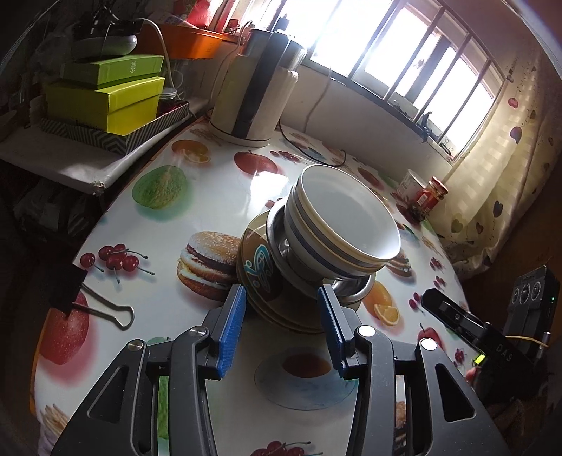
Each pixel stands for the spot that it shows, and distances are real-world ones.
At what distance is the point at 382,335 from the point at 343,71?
0.70 metres

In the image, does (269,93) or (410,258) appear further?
(410,258)

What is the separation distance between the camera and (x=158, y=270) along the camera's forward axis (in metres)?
0.19

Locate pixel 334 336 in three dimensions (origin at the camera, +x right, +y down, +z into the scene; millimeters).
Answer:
(22, 41, 79)

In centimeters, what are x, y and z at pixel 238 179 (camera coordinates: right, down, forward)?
(-6.3, -8.6, 32.3)

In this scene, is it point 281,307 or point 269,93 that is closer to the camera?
point 281,307

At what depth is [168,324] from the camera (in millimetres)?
158

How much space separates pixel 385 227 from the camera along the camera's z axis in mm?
201

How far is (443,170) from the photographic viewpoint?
2.186 feet

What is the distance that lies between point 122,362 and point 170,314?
0.407 feet

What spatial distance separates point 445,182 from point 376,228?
2.217 feet

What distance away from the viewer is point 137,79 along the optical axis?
24.5 cm

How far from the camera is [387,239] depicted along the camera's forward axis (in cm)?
18.8

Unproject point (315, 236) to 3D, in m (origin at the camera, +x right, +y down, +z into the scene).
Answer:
(0.026, 0.001, 0.152)

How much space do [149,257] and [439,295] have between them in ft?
0.90

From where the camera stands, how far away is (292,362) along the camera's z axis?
17.9 cm

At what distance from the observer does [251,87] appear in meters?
0.27

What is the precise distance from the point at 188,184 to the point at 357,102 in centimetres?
57.5

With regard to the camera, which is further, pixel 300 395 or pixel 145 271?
pixel 145 271

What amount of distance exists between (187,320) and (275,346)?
0.09m

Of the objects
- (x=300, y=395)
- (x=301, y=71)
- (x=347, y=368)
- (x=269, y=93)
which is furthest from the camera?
(x=301, y=71)

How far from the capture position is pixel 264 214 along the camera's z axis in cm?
24.2

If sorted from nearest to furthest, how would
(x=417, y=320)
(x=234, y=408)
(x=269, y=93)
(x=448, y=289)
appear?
(x=234, y=408)
(x=417, y=320)
(x=269, y=93)
(x=448, y=289)
